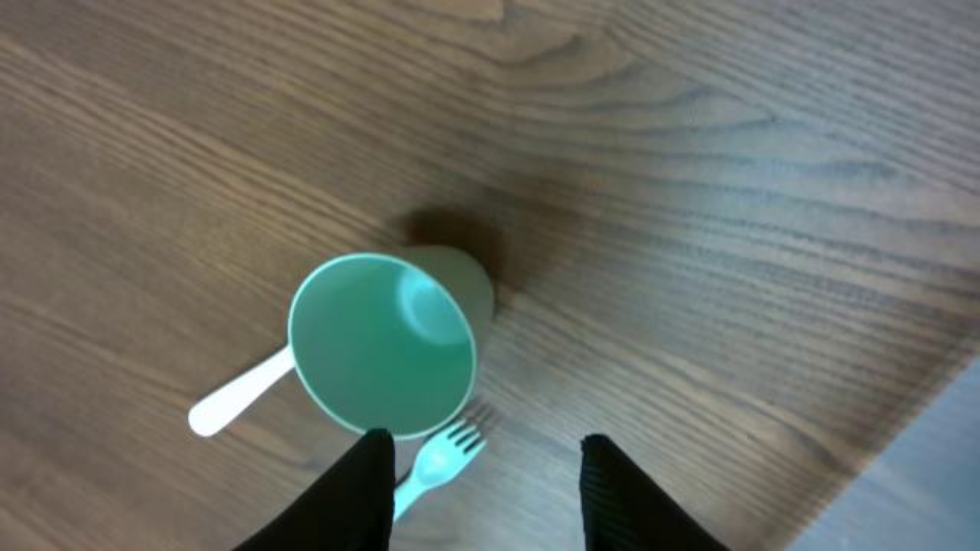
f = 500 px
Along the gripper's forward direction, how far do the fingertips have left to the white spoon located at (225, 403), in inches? 6.9 inches
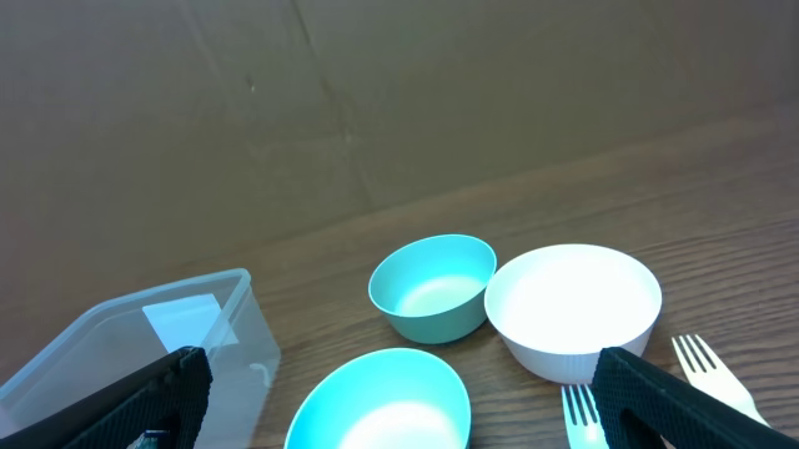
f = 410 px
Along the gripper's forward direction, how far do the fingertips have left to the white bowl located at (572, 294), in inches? 8.1 inches
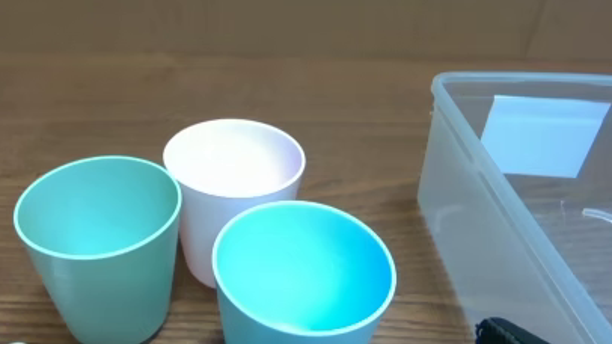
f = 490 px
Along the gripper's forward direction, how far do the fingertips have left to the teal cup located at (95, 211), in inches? 6.5 inches
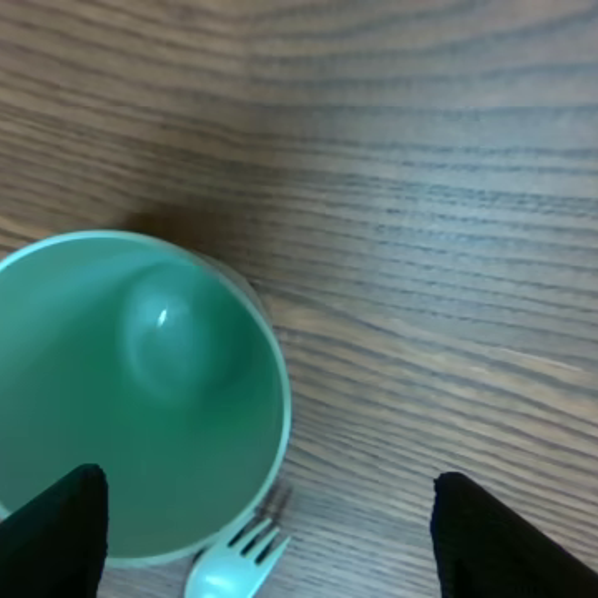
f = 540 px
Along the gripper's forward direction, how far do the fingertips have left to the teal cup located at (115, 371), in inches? 3.4 inches
